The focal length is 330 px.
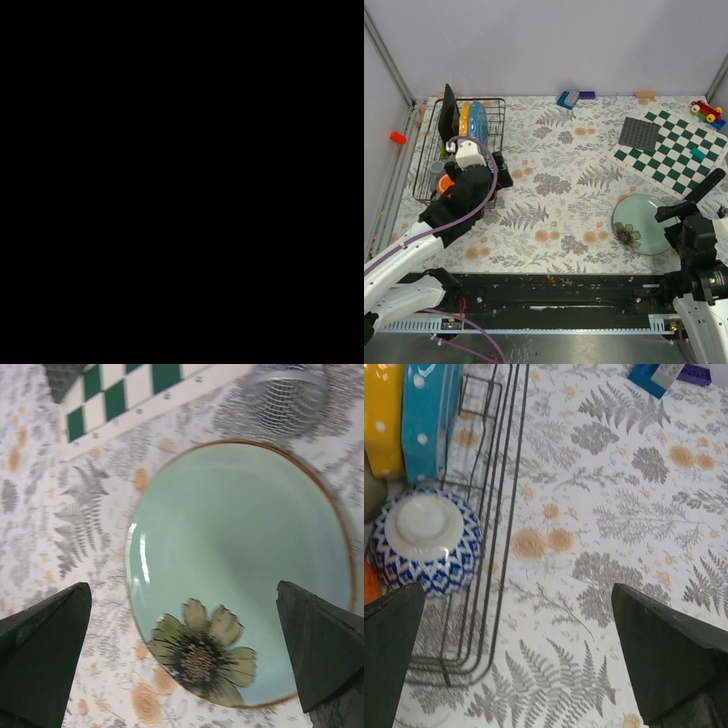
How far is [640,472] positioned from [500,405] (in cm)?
21.8

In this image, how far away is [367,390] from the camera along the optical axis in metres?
0.219

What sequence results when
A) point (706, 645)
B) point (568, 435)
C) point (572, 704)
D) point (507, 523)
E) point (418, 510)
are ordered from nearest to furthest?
point (706, 645) < point (418, 510) < point (572, 704) < point (507, 523) < point (568, 435)

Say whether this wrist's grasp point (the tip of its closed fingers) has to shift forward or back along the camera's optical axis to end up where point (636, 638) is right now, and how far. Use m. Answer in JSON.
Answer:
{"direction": "back", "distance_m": 0.028}

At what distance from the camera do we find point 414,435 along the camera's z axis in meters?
0.244

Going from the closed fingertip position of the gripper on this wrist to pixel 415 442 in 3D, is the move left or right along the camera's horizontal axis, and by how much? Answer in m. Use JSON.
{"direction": "left", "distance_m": 0.088}

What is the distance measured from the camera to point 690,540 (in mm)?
455

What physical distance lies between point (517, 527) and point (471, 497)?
0.066m

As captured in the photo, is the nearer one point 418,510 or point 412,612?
point 412,612

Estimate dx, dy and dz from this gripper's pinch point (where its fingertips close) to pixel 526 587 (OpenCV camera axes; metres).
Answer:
(-0.008, 0.027, 0.217)

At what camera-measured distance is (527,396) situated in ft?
1.539

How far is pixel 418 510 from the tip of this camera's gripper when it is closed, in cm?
17.4

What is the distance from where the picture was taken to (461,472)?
0.395 meters

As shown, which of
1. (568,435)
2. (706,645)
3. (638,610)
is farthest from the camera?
(568,435)

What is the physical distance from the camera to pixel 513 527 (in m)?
0.387

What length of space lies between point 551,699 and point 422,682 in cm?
12.9

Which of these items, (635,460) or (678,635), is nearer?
(678,635)

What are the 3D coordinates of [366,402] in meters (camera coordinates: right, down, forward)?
(-0.130, -0.103, 0.225)

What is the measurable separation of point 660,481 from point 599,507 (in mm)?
112

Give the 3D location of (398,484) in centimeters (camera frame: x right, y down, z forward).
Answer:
(-16.4, -6.9, 35.0)

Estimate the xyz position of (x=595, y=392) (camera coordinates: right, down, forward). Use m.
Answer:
(0.075, -0.236, 0.509)

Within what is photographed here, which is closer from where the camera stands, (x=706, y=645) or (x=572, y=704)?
(x=706, y=645)

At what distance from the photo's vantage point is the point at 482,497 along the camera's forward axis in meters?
0.378

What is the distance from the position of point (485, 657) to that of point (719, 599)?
1.003 feet

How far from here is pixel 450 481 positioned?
380mm

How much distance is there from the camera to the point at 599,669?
14.00 inches

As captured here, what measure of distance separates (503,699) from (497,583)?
11.9 centimetres
